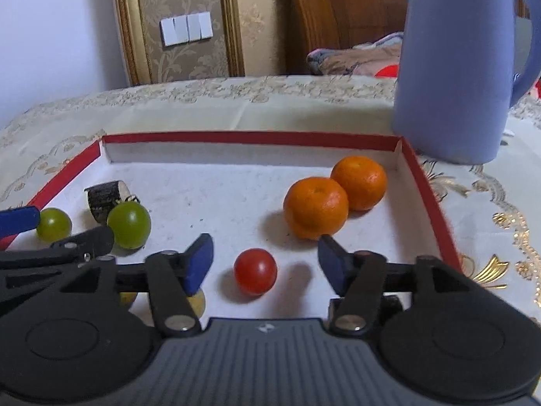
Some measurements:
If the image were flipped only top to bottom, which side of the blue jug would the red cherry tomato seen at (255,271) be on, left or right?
left
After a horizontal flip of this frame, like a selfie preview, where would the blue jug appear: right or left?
left
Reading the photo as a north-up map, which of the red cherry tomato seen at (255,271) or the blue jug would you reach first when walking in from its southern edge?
the red cherry tomato
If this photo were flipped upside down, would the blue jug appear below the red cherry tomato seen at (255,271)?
yes
